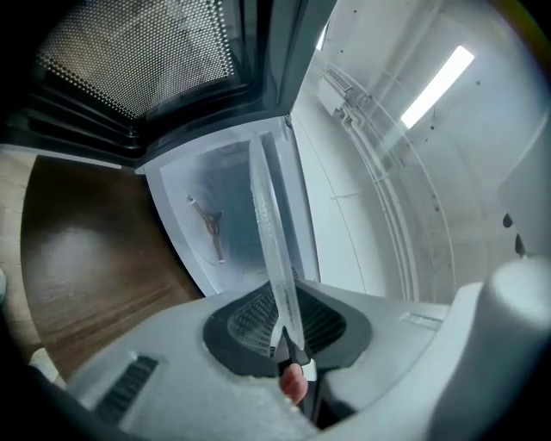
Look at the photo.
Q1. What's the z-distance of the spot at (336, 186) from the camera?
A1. 2.15 m.

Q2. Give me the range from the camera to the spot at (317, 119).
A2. 2.48 m.

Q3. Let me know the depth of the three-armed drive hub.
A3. 0.31 m.

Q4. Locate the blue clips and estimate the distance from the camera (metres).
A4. No blue clips in view, so I can't say.

